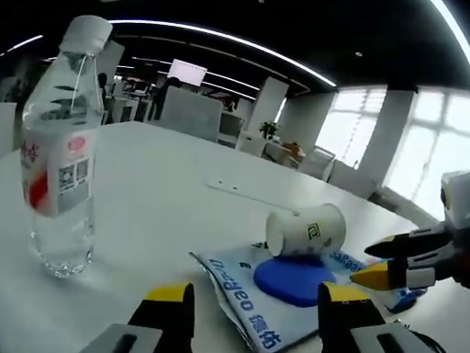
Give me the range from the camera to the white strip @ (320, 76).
Approx. 362.5 centimeters.
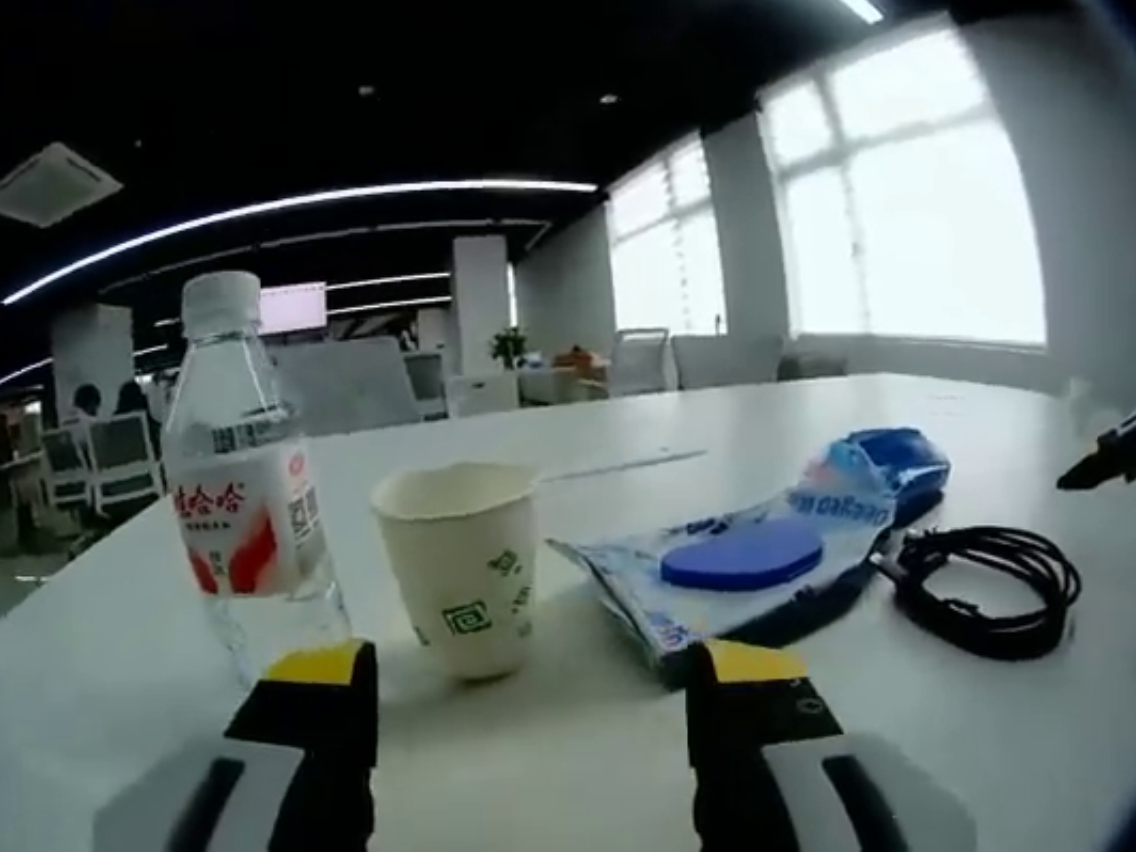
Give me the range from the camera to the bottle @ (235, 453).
Approx. 12.3 centimeters.
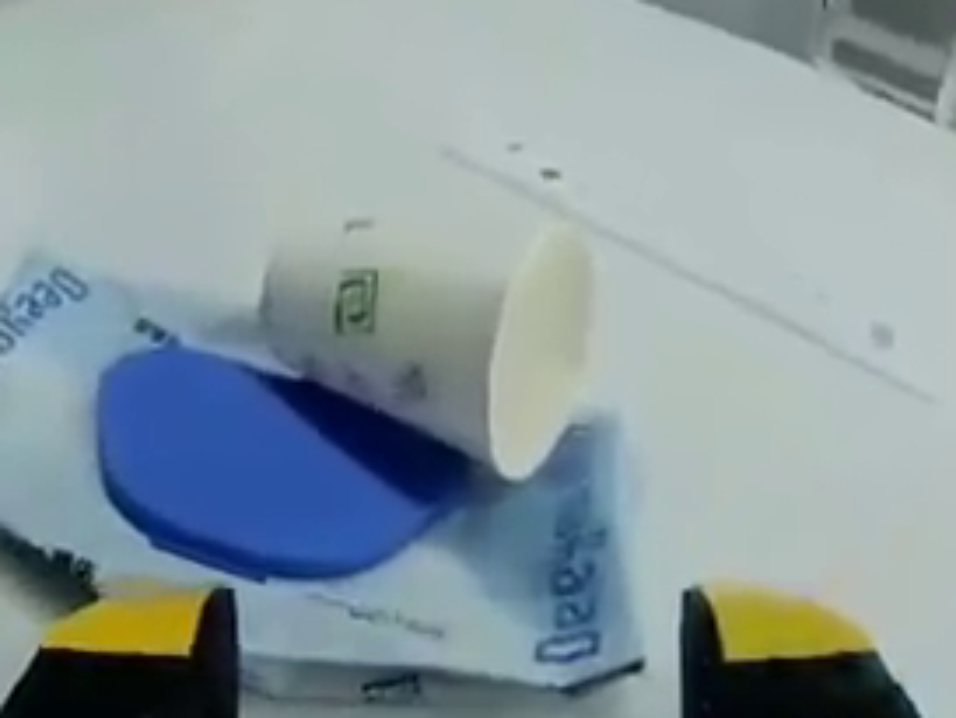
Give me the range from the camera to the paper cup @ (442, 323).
Approx. 18.0 centimeters.
